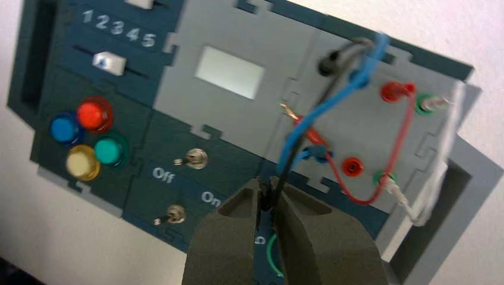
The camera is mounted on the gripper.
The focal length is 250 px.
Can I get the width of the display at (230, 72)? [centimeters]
About 2.5 cm
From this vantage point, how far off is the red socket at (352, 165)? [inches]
About 7.1 in
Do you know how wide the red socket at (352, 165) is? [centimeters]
About 1.4 cm
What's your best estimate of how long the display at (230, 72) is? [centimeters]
About 5.1 cm
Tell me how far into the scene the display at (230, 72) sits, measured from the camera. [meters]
About 0.190 m
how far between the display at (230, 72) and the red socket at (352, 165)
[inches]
About 4.4 in
